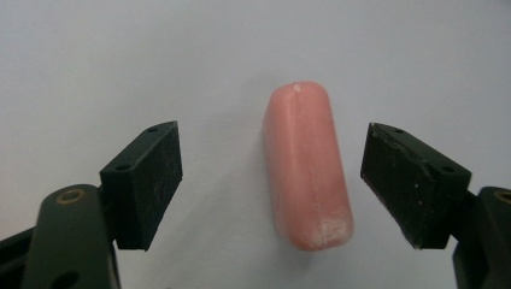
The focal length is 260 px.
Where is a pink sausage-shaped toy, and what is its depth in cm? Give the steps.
Location: (312, 217)
Edges: (287, 84), (319, 249)
Size in the image = √((319 − 287)² + (249 − 84)²) = 168 px
Real size ≈ 7.5 cm
Depth = focal length × real size ÷ size in the image = 260 × 7.5 ÷ 168 = 11.6 cm
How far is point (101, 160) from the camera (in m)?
0.162
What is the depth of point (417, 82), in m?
0.187
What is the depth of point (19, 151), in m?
0.161
